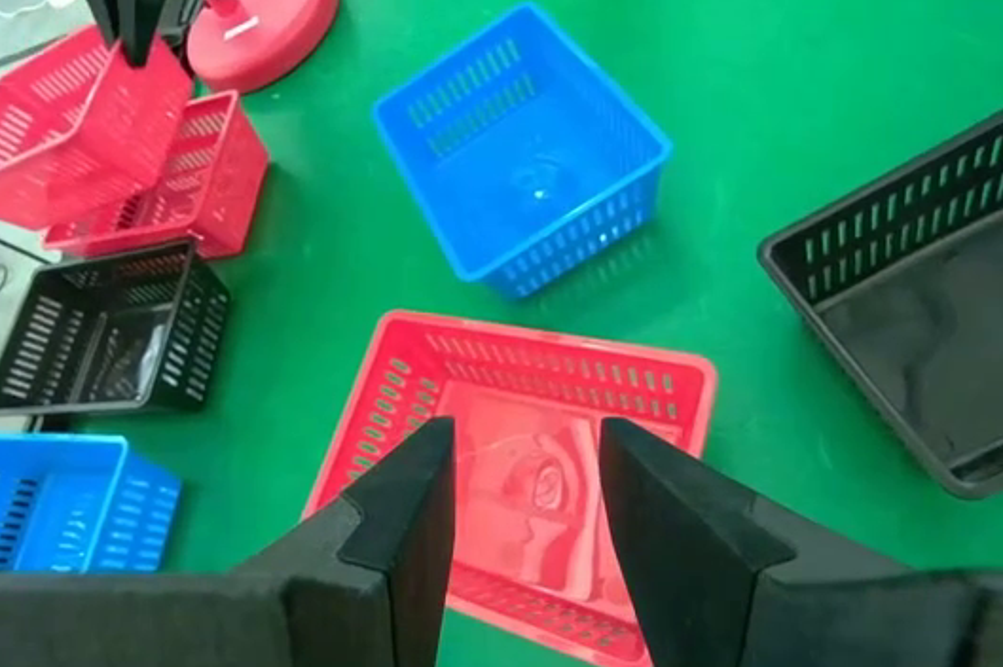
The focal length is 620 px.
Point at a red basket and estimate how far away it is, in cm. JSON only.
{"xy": [529, 385], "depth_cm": 29.8}
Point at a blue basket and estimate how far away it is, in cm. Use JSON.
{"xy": [54, 504], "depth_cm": 40.1}
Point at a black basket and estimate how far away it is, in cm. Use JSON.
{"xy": [926, 271], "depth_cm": 26.1}
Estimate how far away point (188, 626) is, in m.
0.036
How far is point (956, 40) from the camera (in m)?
0.303
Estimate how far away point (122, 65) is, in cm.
35.2
